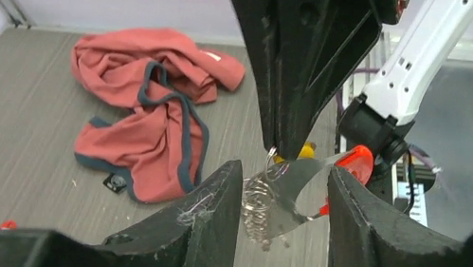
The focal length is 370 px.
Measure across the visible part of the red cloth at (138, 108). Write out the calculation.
Actual size ≈ 26.2 cm
Edge pixels: (112, 171), (172, 30)
Size in pixels = sqrt((172 - 112)^2 + (171 - 30)^2) = 153 px
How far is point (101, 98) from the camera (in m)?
0.598
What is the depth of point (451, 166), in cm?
57.8
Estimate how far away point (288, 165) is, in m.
0.187
